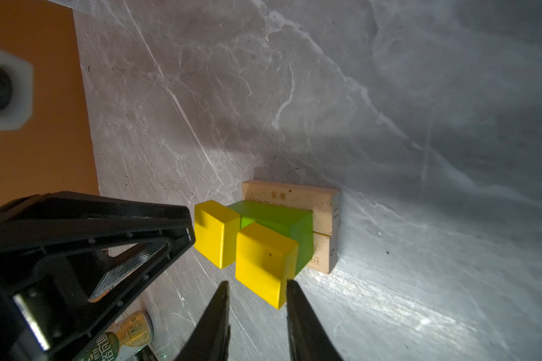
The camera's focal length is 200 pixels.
the yellow block located at (x=266, y=250) relative offset (hand frame): 0.5 centimetres to the right, 1.2 centimetres up and 1.2 centimetres forward
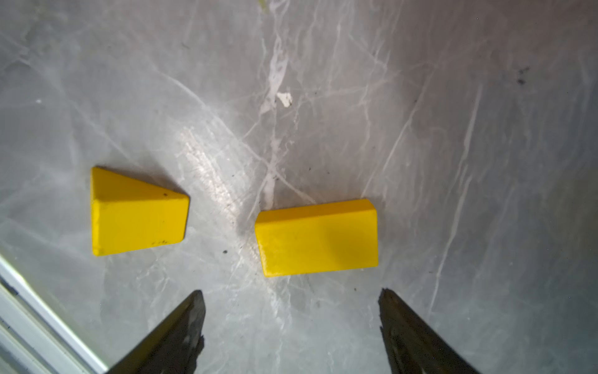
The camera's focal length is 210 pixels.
the yellow bar located at (x=316, y=238) relative offset (hand frame): 1.3 centimetres to the right, 1.6 centimetres up and 2.1 centimetres forward
